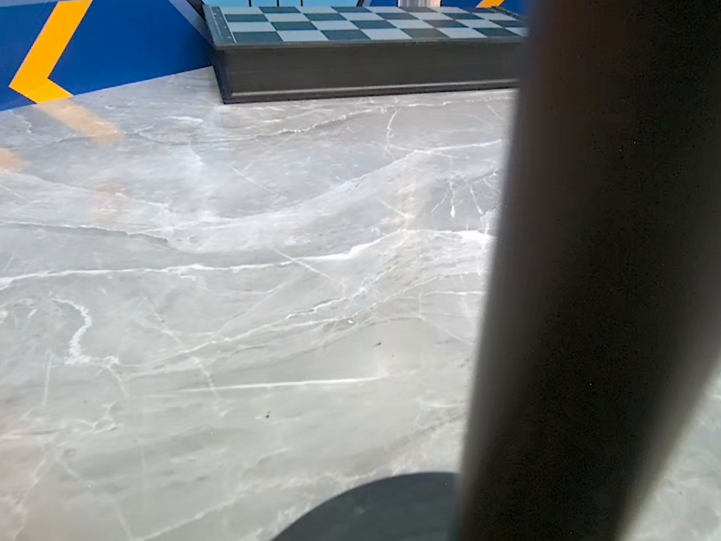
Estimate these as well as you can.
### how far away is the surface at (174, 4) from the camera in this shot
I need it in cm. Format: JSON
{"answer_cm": 50.1}

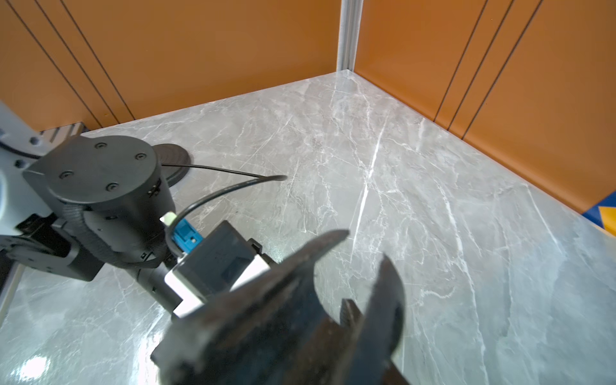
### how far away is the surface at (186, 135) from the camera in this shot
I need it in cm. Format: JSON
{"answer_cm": 45.7}

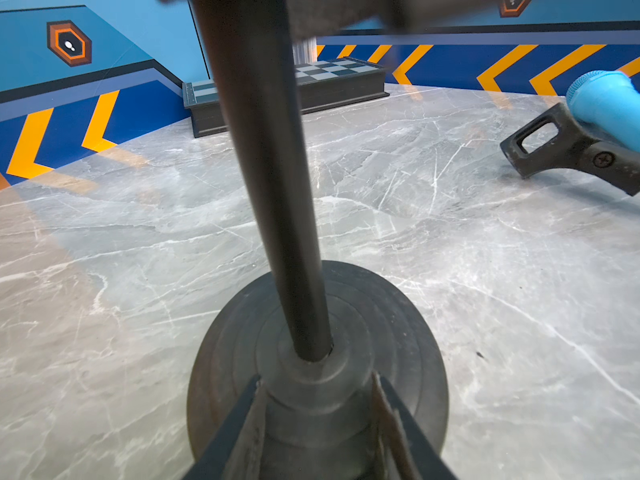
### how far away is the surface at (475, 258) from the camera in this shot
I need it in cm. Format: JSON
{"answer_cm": 17.6}

